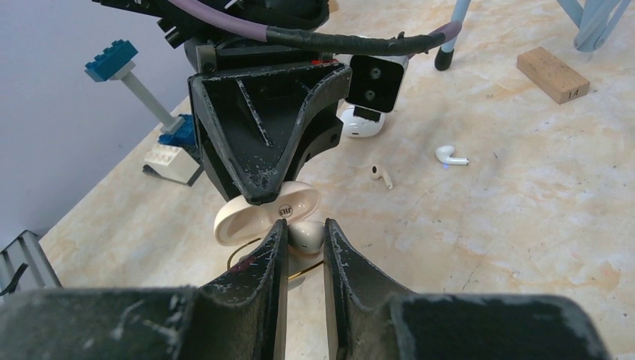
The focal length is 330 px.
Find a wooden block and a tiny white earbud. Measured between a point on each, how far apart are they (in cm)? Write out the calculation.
Wooden block: at (565, 85), depth ~ 29.7 cm
Tiny white earbud: at (377, 172), depth ~ 32.4 cm
Gap in the image plane ~ 18.8 cm
Depth gap = 32.4 - 29.7 = 2.7 cm
Distance = sqrt(gap in the image plane**2 + depth gap**2) = sqrt(18.8**2 + 2.7**2) = 19.0 cm
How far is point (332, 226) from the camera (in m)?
0.133
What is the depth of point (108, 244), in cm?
45.1
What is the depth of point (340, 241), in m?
0.114
